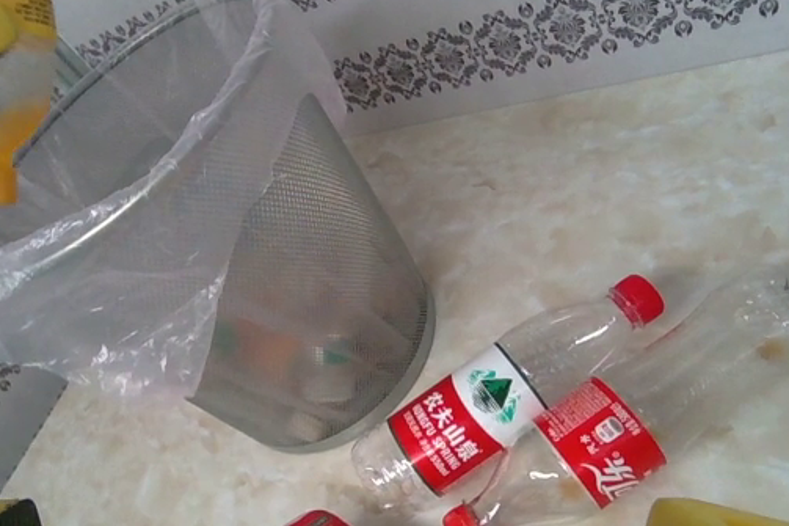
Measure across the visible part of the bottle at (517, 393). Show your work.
True span ≈ 22.1 cm
Opposite edges: (375, 495), (657, 294)
Apparent span = √((657 - 375)² + (495 - 294)²) = 346 px
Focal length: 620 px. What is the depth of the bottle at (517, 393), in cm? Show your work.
Distance = focal length · true span / apparent span = 620 · 22.1 / 346 = 39.6 cm
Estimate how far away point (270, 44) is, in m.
0.334
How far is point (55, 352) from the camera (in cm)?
34.6
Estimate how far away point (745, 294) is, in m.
0.372
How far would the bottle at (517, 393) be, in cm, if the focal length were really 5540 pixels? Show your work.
Distance = focal length · true span / apparent span = 5540 · 22.1 / 346 = 353.9 cm
